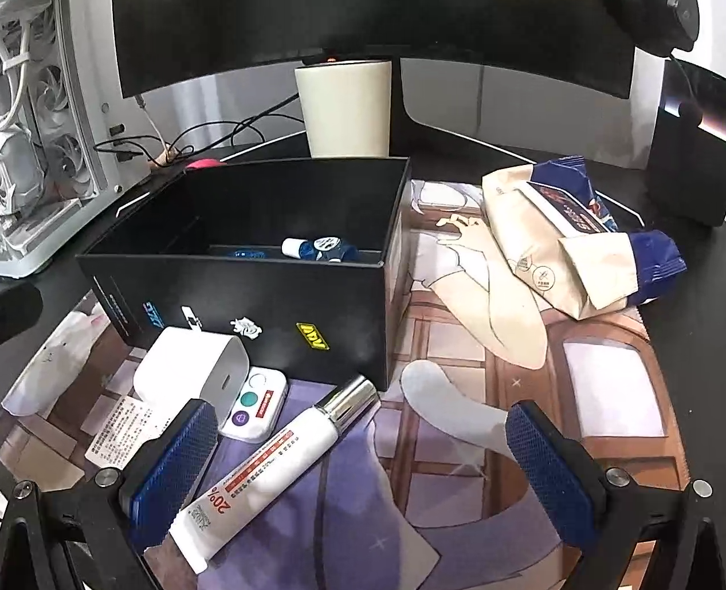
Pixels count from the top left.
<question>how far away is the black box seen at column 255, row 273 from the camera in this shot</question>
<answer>13.0 cm</answer>
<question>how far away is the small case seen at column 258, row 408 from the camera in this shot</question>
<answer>15.2 cm</answer>
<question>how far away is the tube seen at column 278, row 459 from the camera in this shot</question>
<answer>12.2 cm</answer>
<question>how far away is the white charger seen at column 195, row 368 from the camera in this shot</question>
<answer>13.7 cm</answer>
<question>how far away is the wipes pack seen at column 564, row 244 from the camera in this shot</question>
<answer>17.9 cm</answer>
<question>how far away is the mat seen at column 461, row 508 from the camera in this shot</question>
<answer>11.7 cm</answer>
